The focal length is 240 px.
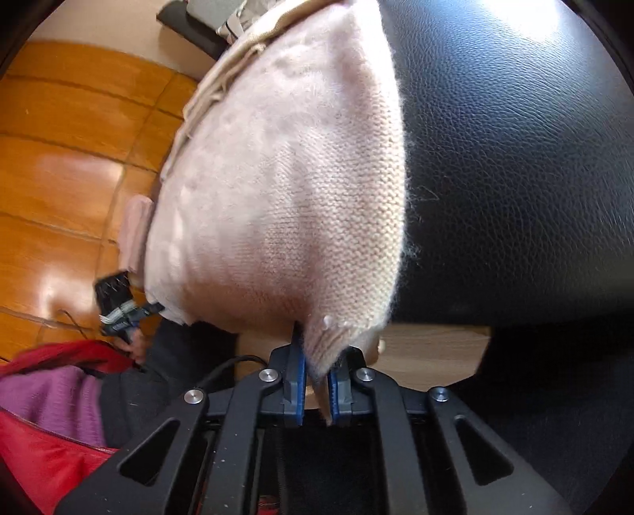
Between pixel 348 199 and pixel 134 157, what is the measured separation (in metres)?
1.265

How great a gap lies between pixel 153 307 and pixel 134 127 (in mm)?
1130

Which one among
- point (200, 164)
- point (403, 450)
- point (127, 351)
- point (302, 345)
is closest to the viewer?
point (403, 450)

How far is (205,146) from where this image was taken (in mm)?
217

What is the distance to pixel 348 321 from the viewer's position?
0.255ft

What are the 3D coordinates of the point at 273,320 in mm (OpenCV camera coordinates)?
(-21, 29, 128)

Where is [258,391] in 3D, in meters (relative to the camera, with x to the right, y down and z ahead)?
(-0.017, 0.040, 0.070)

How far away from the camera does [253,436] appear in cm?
5.1

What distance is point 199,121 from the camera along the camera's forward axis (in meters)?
0.277

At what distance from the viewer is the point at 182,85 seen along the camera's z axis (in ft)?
3.393

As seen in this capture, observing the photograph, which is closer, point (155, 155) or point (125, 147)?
point (125, 147)

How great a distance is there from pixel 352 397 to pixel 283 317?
0.057m

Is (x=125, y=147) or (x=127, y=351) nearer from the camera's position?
(x=127, y=351)

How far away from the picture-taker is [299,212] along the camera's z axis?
0.095 m

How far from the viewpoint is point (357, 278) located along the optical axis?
0.249ft

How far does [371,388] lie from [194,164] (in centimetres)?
26.1

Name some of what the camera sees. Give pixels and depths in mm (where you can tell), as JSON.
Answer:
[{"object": "wooden floor", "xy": [59, 166]}, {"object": "black leather seat", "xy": [515, 158]}, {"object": "pale pink knitted sweater", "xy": [285, 190]}, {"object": "sleeve", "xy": [136, 229], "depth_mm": 635}]

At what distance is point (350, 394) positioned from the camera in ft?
0.237
